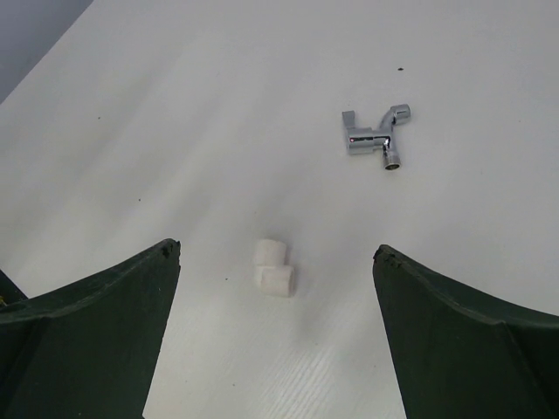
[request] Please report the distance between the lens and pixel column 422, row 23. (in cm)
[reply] 45.9 cm
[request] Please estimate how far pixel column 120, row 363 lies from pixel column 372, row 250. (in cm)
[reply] 31.4 cm
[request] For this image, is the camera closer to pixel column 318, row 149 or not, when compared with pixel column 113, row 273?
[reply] no
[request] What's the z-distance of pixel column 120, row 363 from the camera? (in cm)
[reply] 9.7 cm
